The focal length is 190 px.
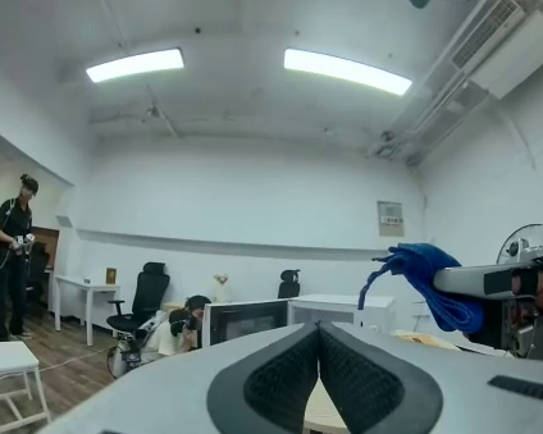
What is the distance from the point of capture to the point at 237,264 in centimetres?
246.8

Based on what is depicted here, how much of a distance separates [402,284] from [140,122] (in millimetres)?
4504

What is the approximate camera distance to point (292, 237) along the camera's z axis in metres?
2.47

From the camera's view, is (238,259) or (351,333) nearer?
(351,333)

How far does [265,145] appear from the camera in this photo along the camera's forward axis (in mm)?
2847

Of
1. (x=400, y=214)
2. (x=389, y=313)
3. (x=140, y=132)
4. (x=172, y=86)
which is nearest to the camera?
(x=389, y=313)

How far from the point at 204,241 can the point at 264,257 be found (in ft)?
2.63

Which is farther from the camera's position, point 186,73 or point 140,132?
point 140,132

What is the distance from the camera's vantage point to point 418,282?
18.1 centimetres

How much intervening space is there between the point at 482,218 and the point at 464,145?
3.432 feet

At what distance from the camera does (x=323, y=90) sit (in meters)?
2.10

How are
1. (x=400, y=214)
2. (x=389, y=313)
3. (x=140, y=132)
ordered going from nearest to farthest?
(x=389, y=313) → (x=400, y=214) → (x=140, y=132)

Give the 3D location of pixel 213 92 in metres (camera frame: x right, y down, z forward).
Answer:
(-0.803, -1.609, 2.326)

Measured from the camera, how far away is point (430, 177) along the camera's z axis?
2.42 m

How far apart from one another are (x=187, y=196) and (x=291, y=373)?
2.83m

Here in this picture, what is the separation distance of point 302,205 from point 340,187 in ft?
2.06

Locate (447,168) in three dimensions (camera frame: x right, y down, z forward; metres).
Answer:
(2.496, -0.757, 2.067)

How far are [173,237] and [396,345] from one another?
278.6 centimetres

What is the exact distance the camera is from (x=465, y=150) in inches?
67.77

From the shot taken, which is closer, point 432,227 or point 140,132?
point 432,227

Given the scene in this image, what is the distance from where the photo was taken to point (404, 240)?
8.008ft

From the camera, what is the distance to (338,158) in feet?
9.18

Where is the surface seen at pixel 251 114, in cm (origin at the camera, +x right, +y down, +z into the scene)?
(-30.5, -140.6, 254.8)
